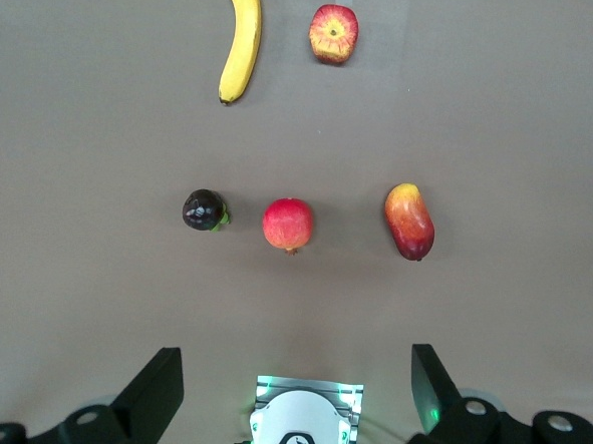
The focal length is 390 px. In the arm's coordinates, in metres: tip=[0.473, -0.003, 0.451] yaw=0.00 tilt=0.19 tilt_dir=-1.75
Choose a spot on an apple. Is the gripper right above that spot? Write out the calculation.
Apple: pixel (333, 33)
Where the gripper would land: (327, 168)
Offset right in the picture: about 0.013 m
Offset up in the picture: about 0.186 m
Picture right, in the arm's axes = (cos(yaw), sin(yaw)) = (cos(0.00), sin(0.00)) = (1.000, 0.000)
Picture up, in the arm's axes = (-sin(yaw), cos(yaw)) = (0.000, 1.000)
Move = offset right * picture right + offset up * picture up = 0.013 * (1.000, 0.000) + 0.186 * (0.000, 1.000) = (0.013, 0.186) m
New position = tip + move = (0.473, -0.003) + (0.013, 0.186) = (0.486, 0.183) m
Length of the move = sqrt(0.013^2 + 0.186^2) = 0.186 m
Lined up (within 0.02 m)? 0.186 >= 0.02, so no
